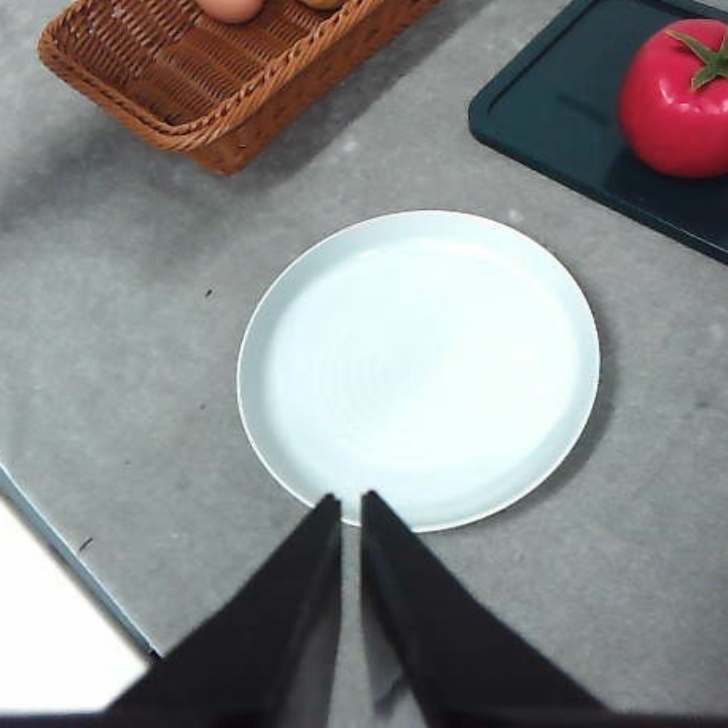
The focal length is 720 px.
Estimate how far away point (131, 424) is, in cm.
40.5
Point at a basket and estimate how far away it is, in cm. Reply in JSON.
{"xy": [201, 86], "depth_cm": 52.1}
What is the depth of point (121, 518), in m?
0.378
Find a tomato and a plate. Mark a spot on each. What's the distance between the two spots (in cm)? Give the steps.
Tomato: at (704, 99), depth ≈ 35.2 cm
Plate: at (421, 352), depth ≈ 38.4 cm
Difference across the image ≈ 18.3 cm
Depth difference = 38.4 - 35.2 = 3.2 cm
Distance = √(difference across the image² + depth difference²) = √(18.3² + 3.2²) = 18.6 cm
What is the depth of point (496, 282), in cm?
39.3
